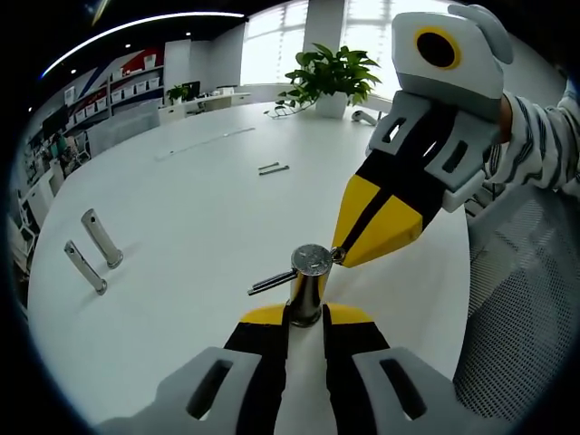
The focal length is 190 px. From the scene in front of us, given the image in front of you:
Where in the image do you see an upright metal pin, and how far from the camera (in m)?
(308,284), 0.088 m

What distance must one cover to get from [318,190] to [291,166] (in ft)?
0.280

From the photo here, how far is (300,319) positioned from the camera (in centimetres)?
11.4

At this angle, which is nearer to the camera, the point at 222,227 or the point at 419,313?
the point at 419,313

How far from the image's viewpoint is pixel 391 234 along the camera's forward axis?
0.279 ft

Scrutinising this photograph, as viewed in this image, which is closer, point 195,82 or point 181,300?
point 181,300

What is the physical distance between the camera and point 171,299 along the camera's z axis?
12.0 cm

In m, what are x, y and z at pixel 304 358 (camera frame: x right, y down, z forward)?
(0.002, 0.091, 0.103)

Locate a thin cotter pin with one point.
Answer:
(270, 282)

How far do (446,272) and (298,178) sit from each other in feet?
0.772

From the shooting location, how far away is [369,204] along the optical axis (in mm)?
99

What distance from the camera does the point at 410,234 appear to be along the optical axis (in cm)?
8.2

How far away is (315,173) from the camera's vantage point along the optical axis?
29.9 centimetres

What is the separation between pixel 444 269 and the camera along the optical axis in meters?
0.166

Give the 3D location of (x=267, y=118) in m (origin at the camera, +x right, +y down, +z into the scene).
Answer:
(-0.132, -0.393, 0.649)

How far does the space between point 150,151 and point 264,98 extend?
337.2cm

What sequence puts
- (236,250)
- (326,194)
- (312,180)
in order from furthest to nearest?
(312,180) > (326,194) > (236,250)

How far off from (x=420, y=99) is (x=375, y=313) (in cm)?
16.4

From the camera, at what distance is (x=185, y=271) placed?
14.3 cm
